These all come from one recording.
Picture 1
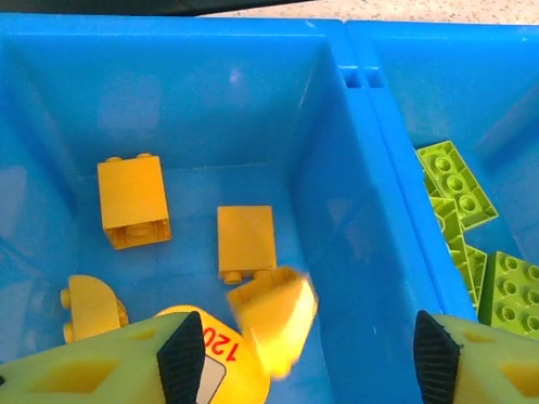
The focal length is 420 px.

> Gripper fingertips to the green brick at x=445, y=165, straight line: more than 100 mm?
yes
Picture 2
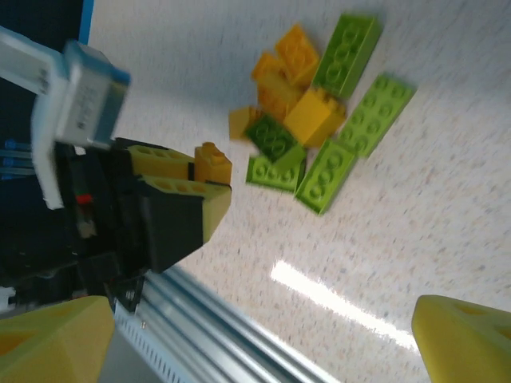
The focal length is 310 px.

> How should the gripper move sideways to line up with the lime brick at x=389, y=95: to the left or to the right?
right
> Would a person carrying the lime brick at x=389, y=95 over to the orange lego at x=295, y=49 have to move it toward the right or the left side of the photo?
left
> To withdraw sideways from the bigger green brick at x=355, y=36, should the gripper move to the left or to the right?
left
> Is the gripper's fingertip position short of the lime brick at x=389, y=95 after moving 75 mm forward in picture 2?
yes
